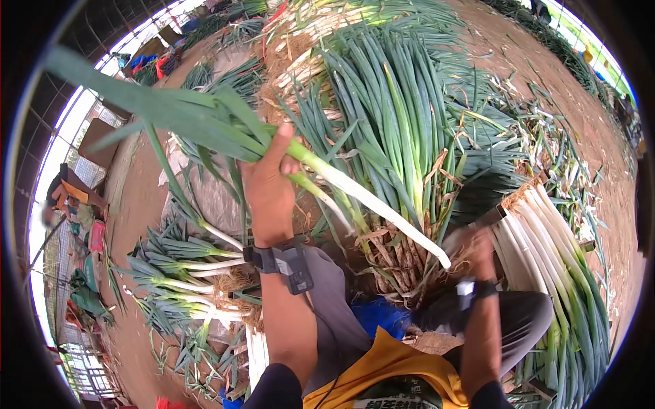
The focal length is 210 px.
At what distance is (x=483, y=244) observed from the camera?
0.376m

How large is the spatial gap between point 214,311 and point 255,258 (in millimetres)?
716

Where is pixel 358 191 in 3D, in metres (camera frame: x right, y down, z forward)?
(0.038, -0.019, 0.291)

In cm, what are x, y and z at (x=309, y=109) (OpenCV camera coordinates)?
(-8.0, -36.0, 73.2)

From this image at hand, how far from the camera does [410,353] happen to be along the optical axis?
36.6 centimetres

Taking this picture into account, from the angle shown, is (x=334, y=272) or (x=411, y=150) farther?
(x=411, y=150)

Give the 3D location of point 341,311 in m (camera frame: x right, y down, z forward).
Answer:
(0.019, 0.185, 0.332)

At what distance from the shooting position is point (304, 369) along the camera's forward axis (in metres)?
0.249

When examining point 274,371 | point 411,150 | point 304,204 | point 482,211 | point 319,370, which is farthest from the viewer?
point 304,204

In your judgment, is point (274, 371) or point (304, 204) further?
point (304, 204)

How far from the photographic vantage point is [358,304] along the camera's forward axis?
70.1 cm

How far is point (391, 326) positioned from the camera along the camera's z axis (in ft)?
2.107

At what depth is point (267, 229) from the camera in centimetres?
25.0

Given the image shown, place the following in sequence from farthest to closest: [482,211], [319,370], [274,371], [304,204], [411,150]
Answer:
[304,204] > [482,211] > [411,150] > [319,370] > [274,371]

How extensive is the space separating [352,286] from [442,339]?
1.436 ft

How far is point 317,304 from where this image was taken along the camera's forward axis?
1.033 ft

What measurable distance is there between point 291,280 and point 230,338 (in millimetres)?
867

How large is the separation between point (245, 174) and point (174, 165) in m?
1.493

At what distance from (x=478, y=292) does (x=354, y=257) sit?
52.6 centimetres

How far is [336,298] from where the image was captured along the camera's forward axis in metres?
0.339

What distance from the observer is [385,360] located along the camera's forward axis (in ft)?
1.107

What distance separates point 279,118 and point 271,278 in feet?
2.491

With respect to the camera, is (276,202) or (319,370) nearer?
(276,202)
